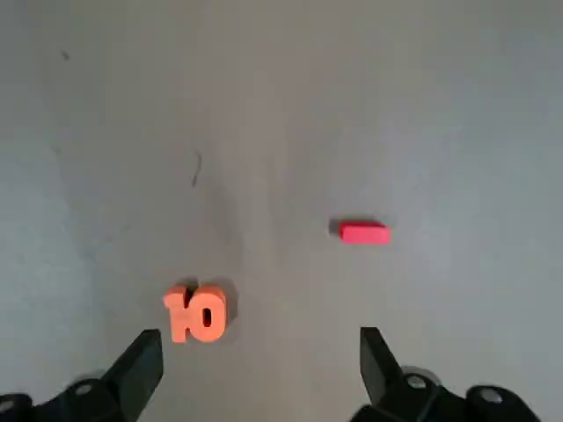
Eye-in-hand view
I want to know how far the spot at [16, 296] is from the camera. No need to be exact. The estimated depth of the spot at [16, 296] from the camera is 9 in.
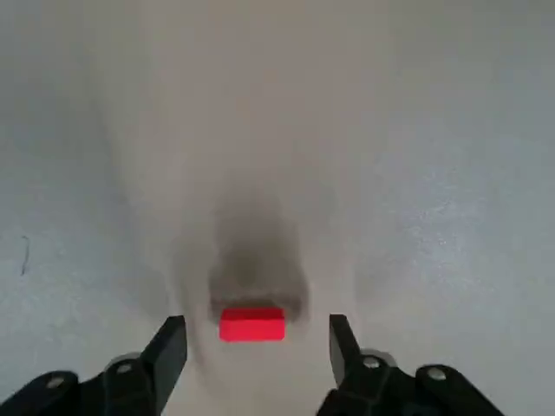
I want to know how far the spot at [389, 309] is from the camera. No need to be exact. The estimated depth of the spot at [389, 309] from the camera is 7 in.
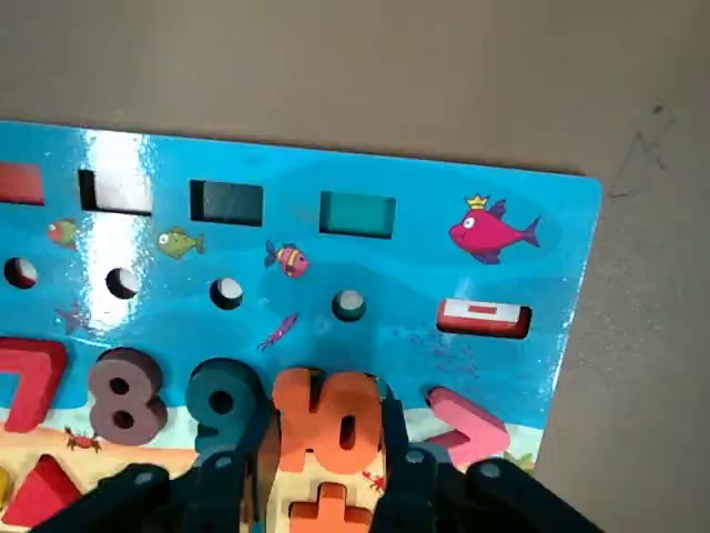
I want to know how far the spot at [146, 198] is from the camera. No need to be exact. The estimated depth of the spot at [146, 198] from the camera is 6 in.
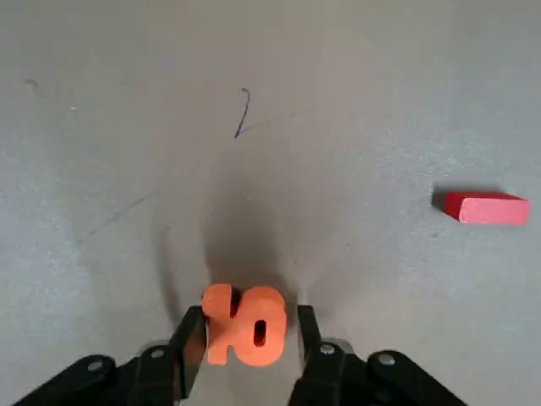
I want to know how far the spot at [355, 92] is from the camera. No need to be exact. The estimated depth of the spot at [355, 92] from the camera is 6 in.
